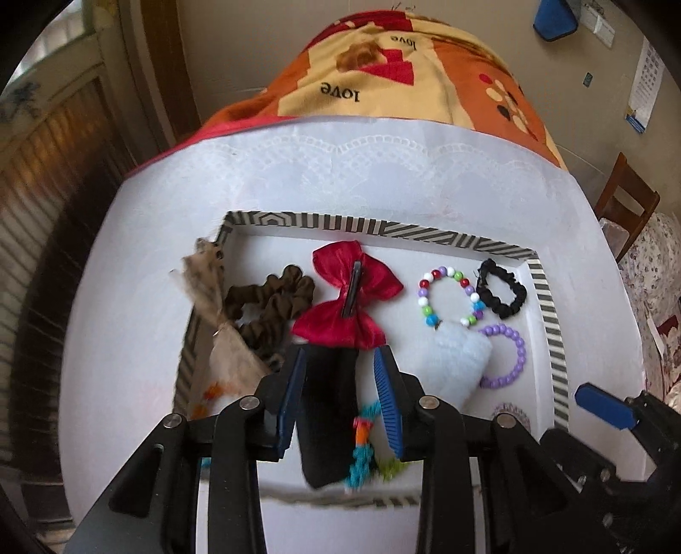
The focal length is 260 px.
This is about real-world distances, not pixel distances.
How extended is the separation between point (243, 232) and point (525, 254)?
0.303m

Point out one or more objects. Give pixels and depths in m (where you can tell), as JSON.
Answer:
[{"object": "colourful chain bracelet", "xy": [362, 460]}, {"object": "black band", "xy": [324, 418]}, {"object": "black scrunchie", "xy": [508, 308], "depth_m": 0.220}, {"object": "mixed-colour bead bracelet", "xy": [430, 318]}, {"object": "red bow", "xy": [353, 298], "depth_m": 0.205}, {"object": "wooden chair", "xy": [626, 205]}]

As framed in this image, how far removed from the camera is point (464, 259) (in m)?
0.255

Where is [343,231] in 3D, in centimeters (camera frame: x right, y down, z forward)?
(0.3, -5.1, 24.0)

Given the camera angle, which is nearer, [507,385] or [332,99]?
[507,385]

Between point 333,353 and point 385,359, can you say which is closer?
point 385,359

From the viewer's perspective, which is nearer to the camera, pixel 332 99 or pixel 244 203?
pixel 244 203

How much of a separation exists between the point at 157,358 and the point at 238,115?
0.295 m

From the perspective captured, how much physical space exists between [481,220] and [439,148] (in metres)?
0.098

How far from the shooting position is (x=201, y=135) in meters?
0.256

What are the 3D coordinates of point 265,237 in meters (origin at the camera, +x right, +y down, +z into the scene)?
(-0.073, -0.048, 0.248)

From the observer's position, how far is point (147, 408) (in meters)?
0.166

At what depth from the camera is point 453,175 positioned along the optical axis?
10.38 inches

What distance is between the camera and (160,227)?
244mm

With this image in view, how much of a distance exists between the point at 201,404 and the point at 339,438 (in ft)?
0.369

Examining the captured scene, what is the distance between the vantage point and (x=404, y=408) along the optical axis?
0.075 m

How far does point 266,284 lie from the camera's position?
0.684ft

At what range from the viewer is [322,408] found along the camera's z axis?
0.510ft
